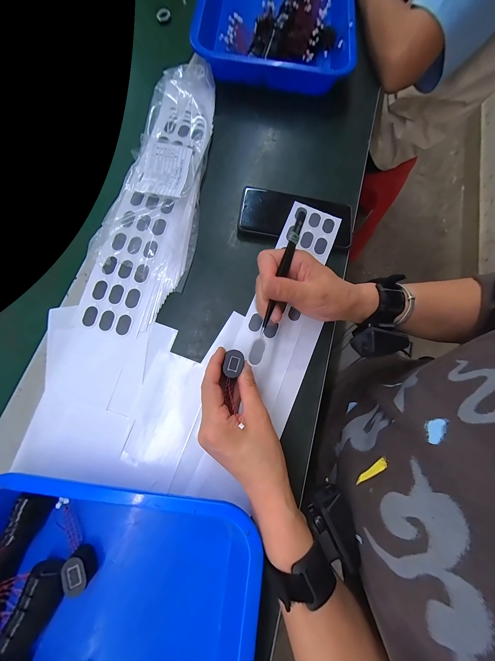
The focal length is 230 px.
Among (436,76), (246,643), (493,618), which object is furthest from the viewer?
(436,76)

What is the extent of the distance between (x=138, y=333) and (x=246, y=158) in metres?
0.322

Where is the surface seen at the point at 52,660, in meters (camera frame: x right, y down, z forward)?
(-0.171, 0.290, 0.206)

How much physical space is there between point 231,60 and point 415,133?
53.6 centimetres

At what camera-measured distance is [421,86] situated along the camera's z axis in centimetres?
47.4

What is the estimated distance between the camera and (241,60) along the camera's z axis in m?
0.366

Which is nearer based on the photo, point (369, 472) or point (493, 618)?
point (493, 618)

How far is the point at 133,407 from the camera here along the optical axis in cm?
26.9

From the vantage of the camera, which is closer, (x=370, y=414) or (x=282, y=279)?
(x=282, y=279)

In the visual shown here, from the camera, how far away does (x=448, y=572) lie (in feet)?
0.492

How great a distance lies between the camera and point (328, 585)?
198 mm

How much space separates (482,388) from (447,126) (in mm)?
825

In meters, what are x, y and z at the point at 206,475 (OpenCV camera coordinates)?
(-0.045, 0.157, 0.255)

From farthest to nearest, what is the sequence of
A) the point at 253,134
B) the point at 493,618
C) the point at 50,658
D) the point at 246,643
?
the point at 253,134
the point at 50,658
the point at 246,643
the point at 493,618

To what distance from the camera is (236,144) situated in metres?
0.384

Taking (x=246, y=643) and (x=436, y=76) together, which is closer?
(x=246, y=643)

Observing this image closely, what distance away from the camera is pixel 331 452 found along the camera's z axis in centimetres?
36.2

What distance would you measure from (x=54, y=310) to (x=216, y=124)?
1.235ft

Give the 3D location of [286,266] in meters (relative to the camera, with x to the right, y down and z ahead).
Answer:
(0.040, -0.066, 0.242)

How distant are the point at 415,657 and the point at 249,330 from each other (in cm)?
28.0

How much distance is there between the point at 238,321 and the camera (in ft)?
0.999

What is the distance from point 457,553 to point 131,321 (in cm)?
34.8

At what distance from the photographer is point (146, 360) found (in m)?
0.285
